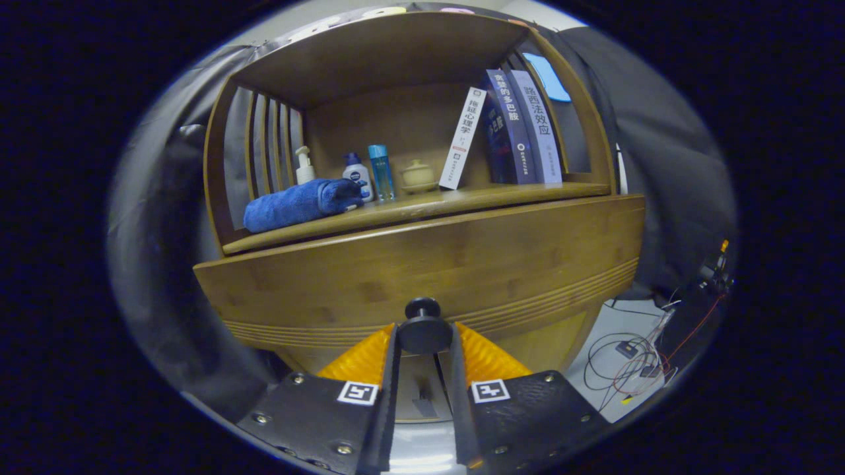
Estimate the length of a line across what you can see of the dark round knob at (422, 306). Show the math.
Real size ≈ 2.6 cm
Endpoints: (405, 308), (439, 306)
Size in pixels = √((439 − 405)² + (308 − 306)²) = 34 px
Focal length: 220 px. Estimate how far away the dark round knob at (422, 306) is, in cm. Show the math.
Depth = focal length × real size ÷ size in pixels = 220 × 2.6 ÷ 34 = 16.8 cm
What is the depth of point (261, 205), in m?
0.238
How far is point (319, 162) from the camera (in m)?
0.477
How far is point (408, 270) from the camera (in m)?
0.151
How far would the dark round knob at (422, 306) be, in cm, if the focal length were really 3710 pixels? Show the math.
Depth = focal length × real size ÷ size in pixels = 3710 × 2.6 ÷ 34 = 283.7 cm
